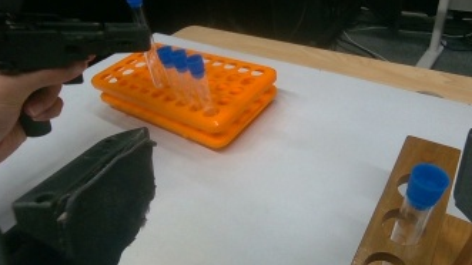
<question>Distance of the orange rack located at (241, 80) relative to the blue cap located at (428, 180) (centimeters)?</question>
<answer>27.4 centimetres.</answer>
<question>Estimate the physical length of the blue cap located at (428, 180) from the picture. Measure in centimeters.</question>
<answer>2.3 centimetres.</answer>
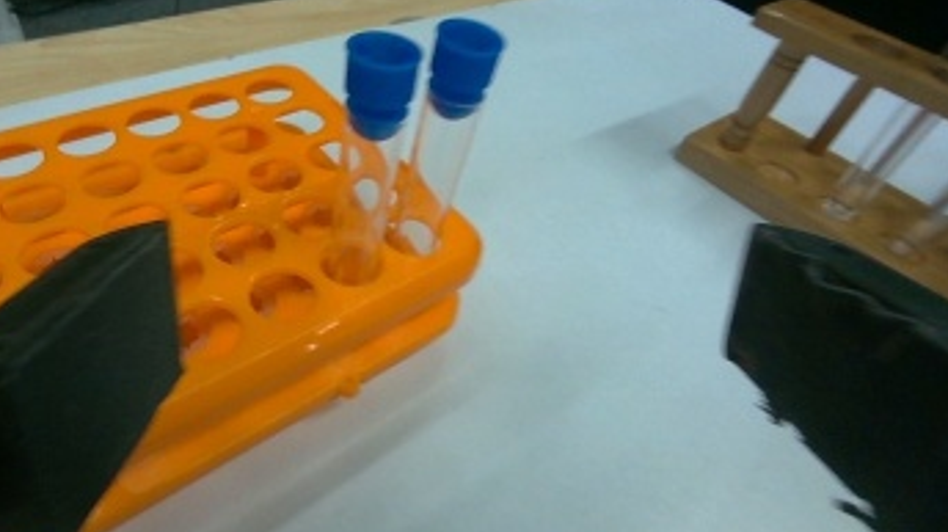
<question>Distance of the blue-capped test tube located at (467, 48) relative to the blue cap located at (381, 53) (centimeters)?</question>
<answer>2.1 centimetres.</answer>
